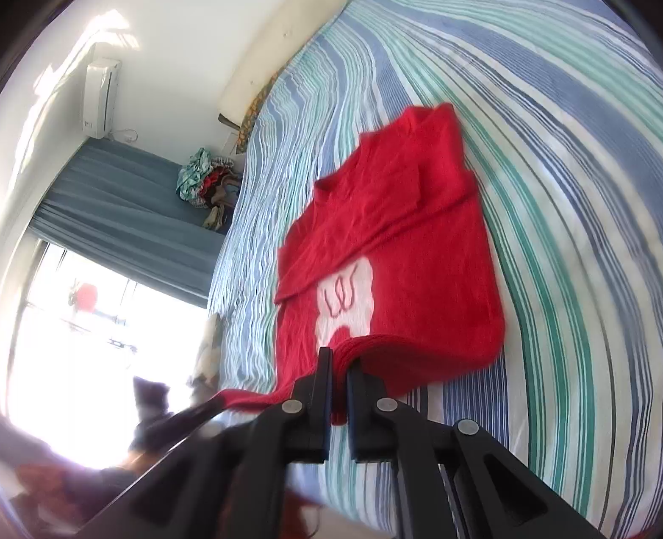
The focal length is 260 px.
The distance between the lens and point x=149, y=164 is 189.5 centimeters.
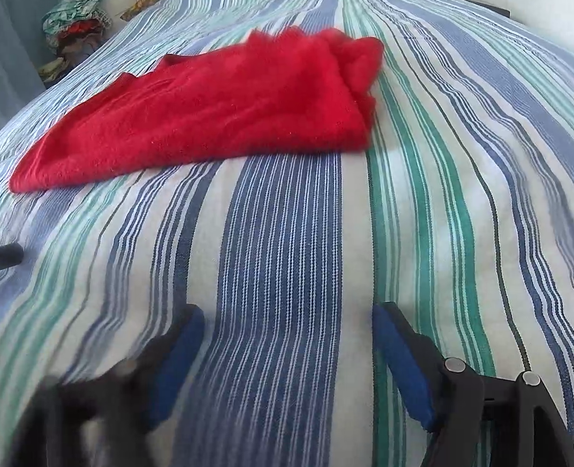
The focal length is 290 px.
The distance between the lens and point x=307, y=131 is 15.0 centimeters.
